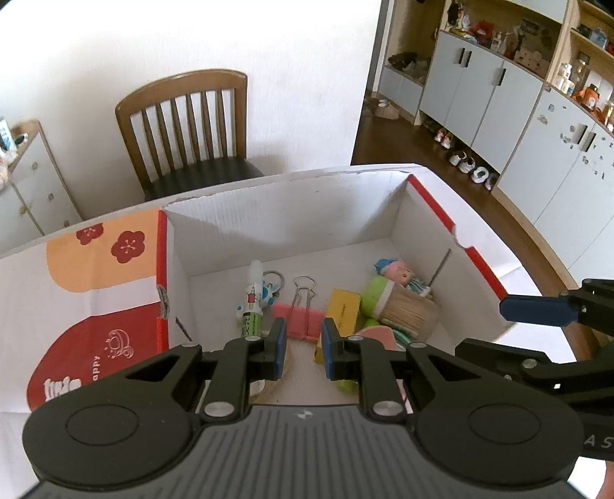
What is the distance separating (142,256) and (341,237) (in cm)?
26.6

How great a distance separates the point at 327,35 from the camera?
82.6 cm

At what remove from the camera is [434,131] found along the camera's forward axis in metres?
2.21

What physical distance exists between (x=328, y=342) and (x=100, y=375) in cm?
27.8

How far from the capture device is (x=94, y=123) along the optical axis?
72.3cm

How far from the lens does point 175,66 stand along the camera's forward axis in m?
0.73

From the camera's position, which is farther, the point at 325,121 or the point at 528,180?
the point at 528,180

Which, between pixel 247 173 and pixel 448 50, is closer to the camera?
pixel 247 173

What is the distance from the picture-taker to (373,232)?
376mm

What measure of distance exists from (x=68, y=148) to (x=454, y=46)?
248.7 cm

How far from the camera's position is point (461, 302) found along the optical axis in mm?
267

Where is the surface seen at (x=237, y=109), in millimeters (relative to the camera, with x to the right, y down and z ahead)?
(-233, -517, 914)

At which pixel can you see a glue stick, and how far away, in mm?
(251, 303), 273 mm

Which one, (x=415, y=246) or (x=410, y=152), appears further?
(x=410, y=152)

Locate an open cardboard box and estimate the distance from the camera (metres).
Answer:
[434,207], 0.285 metres

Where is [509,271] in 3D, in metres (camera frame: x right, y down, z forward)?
(0.327, 0.026, 0.370)

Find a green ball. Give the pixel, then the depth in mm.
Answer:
(374, 293), 284 mm

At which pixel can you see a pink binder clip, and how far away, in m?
(299, 323), 0.282 m

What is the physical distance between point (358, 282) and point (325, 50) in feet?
3.14

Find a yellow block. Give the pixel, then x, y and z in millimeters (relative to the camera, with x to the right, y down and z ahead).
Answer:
(344, 311), at (41, 55, 279)

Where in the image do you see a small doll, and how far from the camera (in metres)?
(399, 272), 0.318 metres

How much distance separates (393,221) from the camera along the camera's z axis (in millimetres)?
371

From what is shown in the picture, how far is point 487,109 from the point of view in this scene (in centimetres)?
154.8
